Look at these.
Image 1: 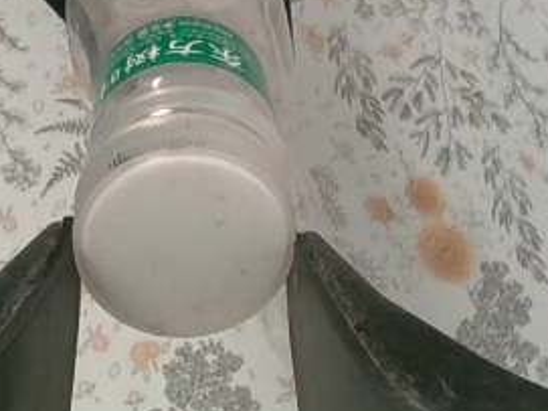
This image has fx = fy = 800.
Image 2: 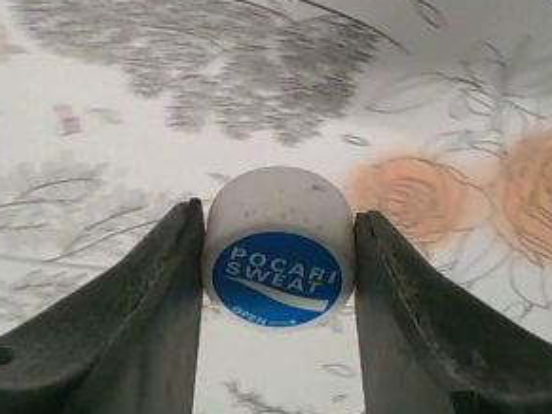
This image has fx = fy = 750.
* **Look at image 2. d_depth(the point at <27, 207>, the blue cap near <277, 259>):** 83 mm.
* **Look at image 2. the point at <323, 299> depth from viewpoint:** 142 mm.
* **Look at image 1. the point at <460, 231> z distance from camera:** 571 mm.
